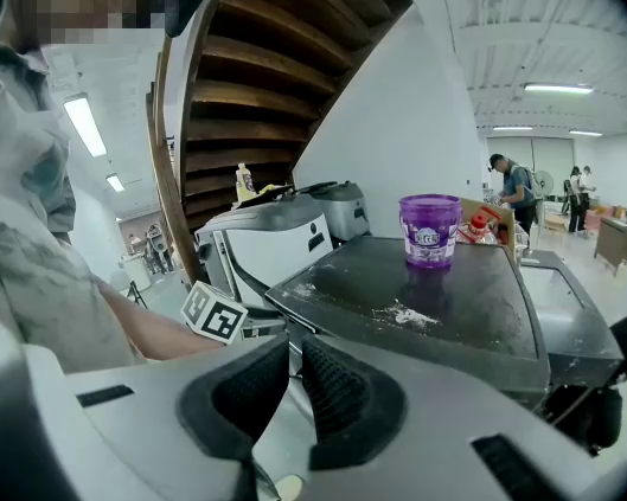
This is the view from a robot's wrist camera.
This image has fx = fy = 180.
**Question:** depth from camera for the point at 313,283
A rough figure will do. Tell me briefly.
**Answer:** 49 centimetres.

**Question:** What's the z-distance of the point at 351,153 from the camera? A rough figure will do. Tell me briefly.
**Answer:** Close to 153 centimetres.

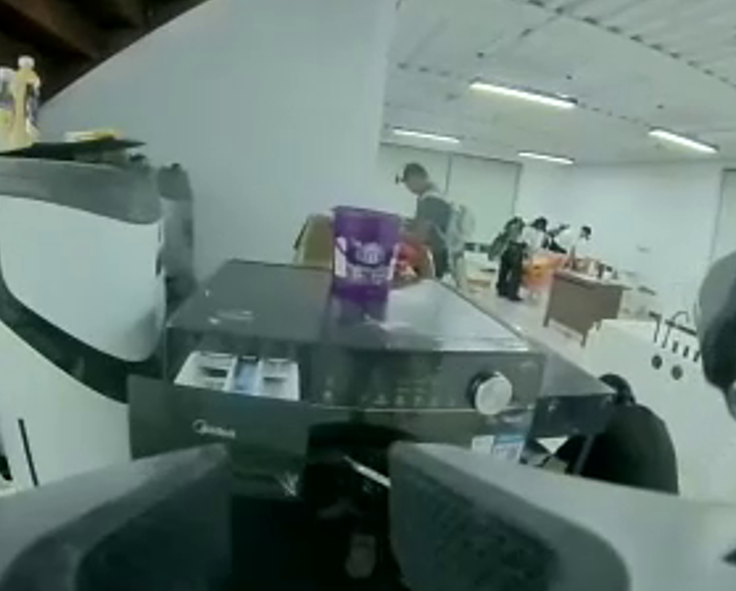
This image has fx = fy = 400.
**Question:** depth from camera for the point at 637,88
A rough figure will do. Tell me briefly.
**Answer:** 348 centimetres.

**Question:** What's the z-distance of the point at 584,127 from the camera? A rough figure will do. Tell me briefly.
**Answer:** Close to 506 centimetres.

